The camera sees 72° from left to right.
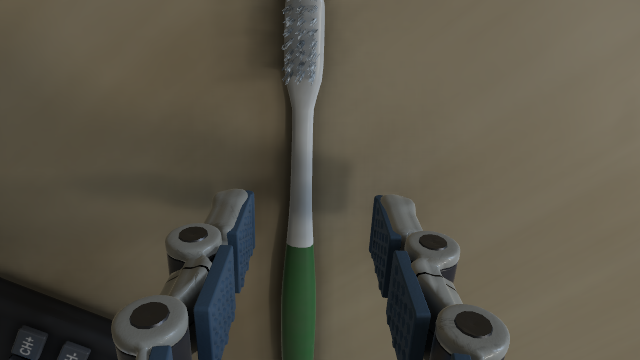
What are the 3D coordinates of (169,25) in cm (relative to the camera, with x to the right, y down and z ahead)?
(-4.9, -5.1, 14.4)

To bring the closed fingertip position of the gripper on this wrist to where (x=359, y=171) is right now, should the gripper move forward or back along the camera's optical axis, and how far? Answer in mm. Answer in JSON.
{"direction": "forward", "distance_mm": 30}

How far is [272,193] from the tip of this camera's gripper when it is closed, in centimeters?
4.1

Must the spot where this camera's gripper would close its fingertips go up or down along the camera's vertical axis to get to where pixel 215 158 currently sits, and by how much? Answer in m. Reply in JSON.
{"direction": "up", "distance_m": 0.030}

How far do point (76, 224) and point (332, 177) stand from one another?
106mm

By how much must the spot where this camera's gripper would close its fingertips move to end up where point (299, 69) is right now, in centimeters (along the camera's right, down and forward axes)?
(-0.4, -5.6, -0.2)

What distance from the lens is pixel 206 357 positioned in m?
0.101

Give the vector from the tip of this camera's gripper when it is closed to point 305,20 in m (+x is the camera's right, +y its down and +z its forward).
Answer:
(-0.002, -0.072, 0.000)

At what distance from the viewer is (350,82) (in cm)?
15.3

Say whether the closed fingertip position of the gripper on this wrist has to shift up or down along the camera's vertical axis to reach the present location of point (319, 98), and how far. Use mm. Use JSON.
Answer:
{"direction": "up", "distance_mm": 50}

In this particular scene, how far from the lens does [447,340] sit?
0.090 meters

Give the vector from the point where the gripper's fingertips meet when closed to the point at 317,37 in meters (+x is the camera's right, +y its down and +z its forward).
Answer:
(0.001, -0.067, 0.003)

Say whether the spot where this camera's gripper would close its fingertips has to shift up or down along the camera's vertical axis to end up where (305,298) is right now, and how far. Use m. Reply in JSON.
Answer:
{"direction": "down", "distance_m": 0.028}

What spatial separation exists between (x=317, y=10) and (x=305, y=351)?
0.143 m

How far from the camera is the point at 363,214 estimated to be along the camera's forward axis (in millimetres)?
177

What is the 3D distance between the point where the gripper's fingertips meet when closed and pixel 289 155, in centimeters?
4.2

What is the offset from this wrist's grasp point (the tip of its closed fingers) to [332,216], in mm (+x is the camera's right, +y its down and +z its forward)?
(7, -7, 39)

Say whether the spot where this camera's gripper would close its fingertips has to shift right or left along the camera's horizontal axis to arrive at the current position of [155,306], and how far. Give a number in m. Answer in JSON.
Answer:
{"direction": "left", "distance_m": 0.033}

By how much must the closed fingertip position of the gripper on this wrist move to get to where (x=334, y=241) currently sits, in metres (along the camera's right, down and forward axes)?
(0.008, 0.004, 0.045)
